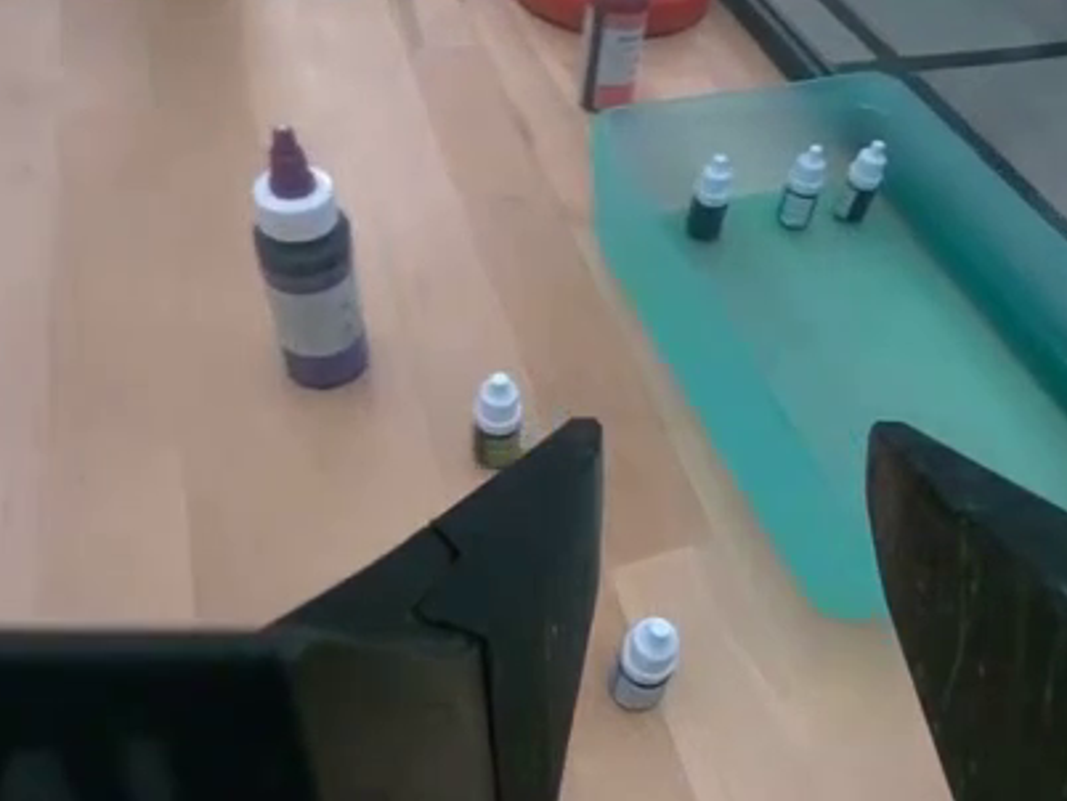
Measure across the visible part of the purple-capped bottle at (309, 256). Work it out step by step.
True size ~ 3.2 cm
Edges: (261, 265), (350, 250)
Size in pixels = sqrt((350 - 261)**2 + (265 - 250)**2) = 90 px
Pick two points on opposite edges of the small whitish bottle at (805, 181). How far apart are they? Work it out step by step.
True size ~ 4.4 cm
Edges: (791, 226), (817, 148)
Size in pixels = sqrt((817 - 791)**2 + (226 - 148)**2) = 82 px
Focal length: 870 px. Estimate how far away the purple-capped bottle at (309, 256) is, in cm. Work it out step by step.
Depth = focal length * true size / size in pixels = 870 * 3.2 / 90 = 30.9 cm
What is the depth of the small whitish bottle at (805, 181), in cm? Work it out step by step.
Depth = focal length * true size / size in pixels = 870 * 4.4 / 82 = 46.7 cm
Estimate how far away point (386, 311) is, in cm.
39.8
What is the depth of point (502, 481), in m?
0.09
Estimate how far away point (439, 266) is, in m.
0.42
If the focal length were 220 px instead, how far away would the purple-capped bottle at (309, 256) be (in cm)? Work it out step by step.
Depth = focal length * true size / size in pixels = 220 * 3.2 / 90 = 7.8 cm
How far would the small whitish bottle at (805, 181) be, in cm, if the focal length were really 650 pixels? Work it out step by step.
Depth = focal length * true size / size in pixels = 650 * 4.4 / 82 = 34.9 cm
